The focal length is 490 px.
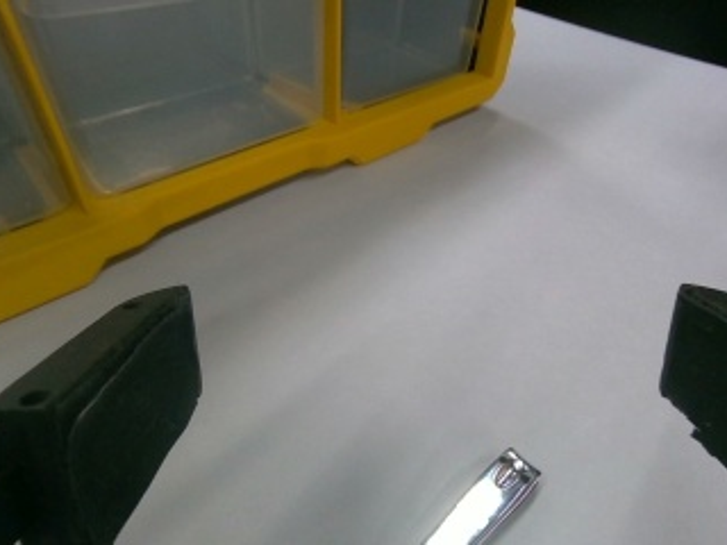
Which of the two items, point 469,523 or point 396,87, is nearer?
point 469,523

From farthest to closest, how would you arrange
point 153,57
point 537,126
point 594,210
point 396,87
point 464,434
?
1. point 537,126
2. point 396,87
3. point 594,210
4. point 153,57
5. point 464,434

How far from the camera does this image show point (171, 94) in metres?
0.19

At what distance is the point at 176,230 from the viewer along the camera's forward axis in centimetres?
21.8

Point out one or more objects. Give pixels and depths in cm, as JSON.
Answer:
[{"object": "small polished-metal nail clipper", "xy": [487, 498], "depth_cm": 13.6}]

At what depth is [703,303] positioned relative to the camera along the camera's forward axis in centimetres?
7.9

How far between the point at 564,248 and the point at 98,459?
0.688 feet

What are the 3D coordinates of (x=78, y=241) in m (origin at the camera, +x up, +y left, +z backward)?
(0.011, 0.103, -0.181)

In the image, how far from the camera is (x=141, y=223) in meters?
0.20

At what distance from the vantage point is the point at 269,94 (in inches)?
8.64

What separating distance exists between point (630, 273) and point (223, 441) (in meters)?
0.18

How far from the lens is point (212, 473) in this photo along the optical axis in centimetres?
14.1

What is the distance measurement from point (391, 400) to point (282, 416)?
0.116ft

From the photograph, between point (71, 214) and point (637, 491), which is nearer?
point (637, 491)

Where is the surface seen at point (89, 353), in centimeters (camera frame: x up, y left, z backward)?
(-1.1, 3.7, -6.8)

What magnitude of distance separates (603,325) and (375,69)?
0.17 m

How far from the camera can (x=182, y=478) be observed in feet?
0.46

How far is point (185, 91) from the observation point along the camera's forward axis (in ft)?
0.63
